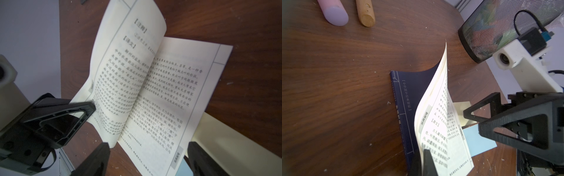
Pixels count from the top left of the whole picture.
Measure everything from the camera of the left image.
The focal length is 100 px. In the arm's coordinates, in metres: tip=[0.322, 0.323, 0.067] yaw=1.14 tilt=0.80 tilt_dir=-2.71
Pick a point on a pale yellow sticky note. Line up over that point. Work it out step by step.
Pale yellow sticky note: at (228, 137)
Where the gripper would land: (166, 129)
Offset right in the picture: about 0.065 m
Offset up in the picture: about 0.007 m (as if seen from straight overhead; perspective puts the point's pixel below the landing spot)
Picture right, in the arm's axes = (cos(yaw), sin(yaw)) = (cos(1.14), sin(1.14)) = (0.418, 0.909)
Picture up, in the arm's axes = (-sin(yaw), cos(yaw)) = (-0.909, 0.418)
Move = offset right * picture right + offset up * picture up = 0.065 * (0.418, 0.909) + 0.007 * (-0.909, 0.418) = (0.021, 0.062) m
Target = tip + move = (0.322, 0.323) + (0.021, 0.062) = (0.343, 0.385) m
Length of the move = sqrt(0.021^2 + 0.062^2) = 0.065 m
Already lined up (within 0.02 m)? 0.065 >= 0.02, so no
